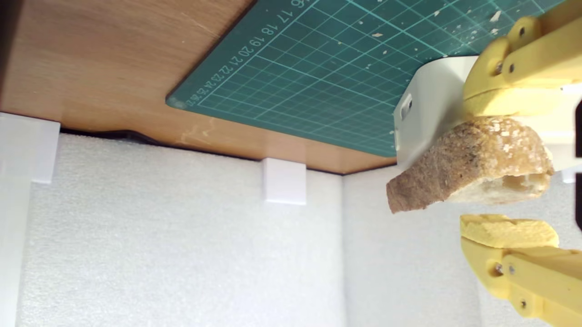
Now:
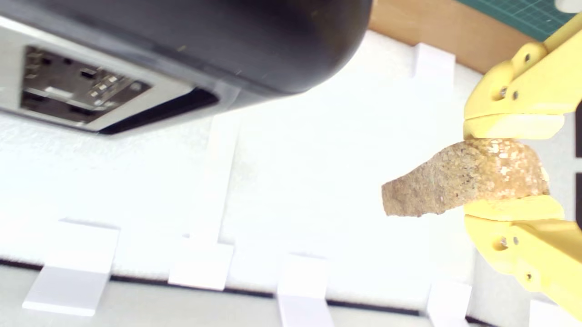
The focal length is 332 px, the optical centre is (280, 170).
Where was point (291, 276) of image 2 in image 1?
out of view
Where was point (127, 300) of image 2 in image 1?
out of view
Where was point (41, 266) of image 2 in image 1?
out of view
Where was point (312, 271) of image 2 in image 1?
out of view
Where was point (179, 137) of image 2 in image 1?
out of view
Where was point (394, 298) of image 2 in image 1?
out of view
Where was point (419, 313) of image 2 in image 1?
out of view
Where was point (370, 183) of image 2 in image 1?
out of view
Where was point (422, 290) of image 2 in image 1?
out of view
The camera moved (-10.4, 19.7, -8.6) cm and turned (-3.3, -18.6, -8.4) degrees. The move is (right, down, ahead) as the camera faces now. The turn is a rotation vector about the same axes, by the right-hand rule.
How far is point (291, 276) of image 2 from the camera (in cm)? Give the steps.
Match in image 1: out of view, so can't triangulate
Estimated depth ≈ 47.4 cm
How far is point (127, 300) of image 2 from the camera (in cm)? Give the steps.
Match in image 1: out of view, so can't triangulate
Estimated depth ≈ 39.2 cm
